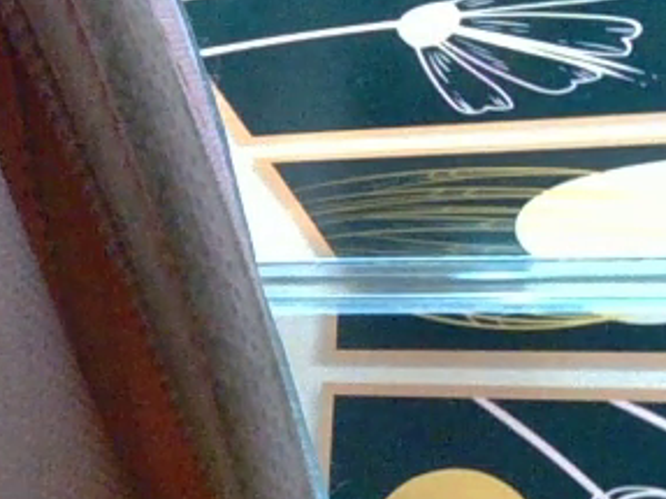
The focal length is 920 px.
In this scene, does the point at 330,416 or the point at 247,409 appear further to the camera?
the point at 330,416

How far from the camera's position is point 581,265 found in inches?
32.11

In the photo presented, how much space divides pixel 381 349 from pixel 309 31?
42.3cm

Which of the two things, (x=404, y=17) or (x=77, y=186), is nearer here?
(x=77, y=186)

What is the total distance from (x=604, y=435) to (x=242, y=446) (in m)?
0.78

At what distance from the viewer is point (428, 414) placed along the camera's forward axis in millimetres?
831

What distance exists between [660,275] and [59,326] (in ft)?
2.58

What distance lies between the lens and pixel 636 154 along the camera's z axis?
2.023 ft

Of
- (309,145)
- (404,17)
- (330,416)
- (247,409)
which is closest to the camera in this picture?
(247,409)

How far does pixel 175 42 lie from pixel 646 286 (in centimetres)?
79.2

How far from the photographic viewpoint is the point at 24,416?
76 mm

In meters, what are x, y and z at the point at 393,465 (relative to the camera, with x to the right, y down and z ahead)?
(0.053, 0.193, 0.822)

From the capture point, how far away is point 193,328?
6.8 centimetres

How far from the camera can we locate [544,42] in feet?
1.63

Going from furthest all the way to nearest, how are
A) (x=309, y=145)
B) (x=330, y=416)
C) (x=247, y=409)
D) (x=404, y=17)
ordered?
(x=330, y=416) → (x=309, y=145) → (x=404, y=17) → (x=247, y=409)

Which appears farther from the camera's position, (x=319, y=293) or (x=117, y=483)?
(x=319, y=293)

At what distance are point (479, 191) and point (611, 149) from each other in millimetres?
109

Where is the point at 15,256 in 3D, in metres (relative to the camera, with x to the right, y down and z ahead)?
(-0.027, 0.001, 0.076)

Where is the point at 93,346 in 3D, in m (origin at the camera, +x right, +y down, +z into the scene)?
(-0.021, 0.009, 0.080)

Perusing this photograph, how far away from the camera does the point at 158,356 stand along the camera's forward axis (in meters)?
0.07

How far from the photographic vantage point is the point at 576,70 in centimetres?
52.1

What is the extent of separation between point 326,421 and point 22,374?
2.576 feet

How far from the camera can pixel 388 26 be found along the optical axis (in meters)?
0.49
